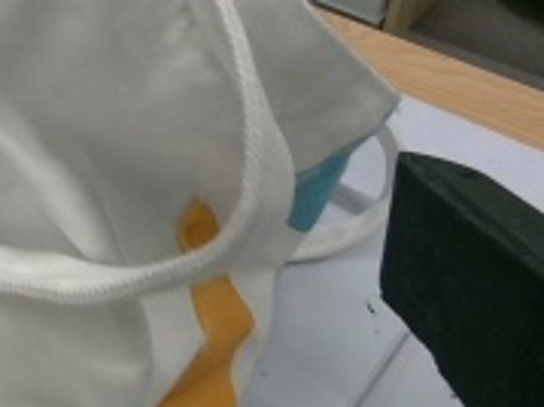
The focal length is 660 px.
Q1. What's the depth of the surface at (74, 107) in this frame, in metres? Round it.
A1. Estimated at 0.18m.

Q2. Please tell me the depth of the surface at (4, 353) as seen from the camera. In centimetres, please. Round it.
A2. That's 18cm.

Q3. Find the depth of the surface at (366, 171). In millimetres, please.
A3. Roughly 371mm.

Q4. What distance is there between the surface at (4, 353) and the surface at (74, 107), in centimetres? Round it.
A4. 7cm

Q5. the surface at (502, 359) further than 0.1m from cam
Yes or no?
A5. No.

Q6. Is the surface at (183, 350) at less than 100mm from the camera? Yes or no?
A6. No.

